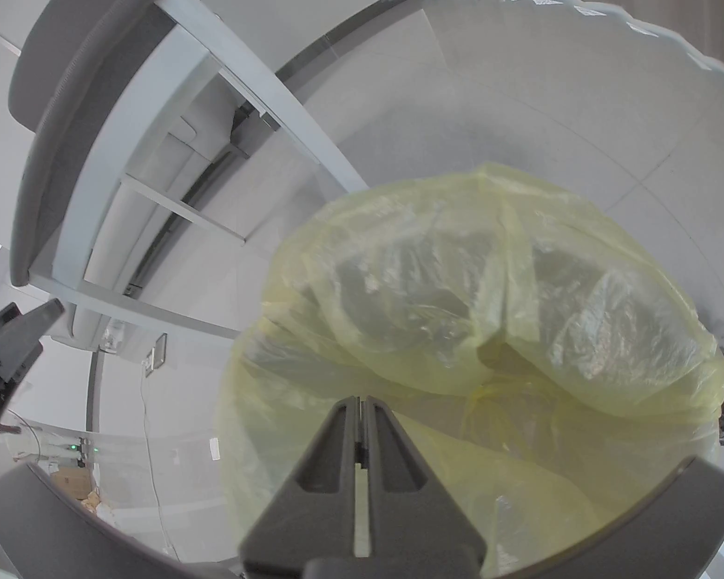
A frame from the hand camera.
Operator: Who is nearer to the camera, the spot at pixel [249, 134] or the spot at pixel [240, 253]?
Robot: spot at pixel [240, 253]
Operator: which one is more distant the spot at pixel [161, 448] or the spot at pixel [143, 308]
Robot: spot at pixel [161, 448]
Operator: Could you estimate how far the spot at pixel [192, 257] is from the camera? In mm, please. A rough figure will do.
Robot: 895
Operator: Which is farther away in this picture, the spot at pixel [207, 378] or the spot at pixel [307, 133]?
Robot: spot at pixel [207, 378]
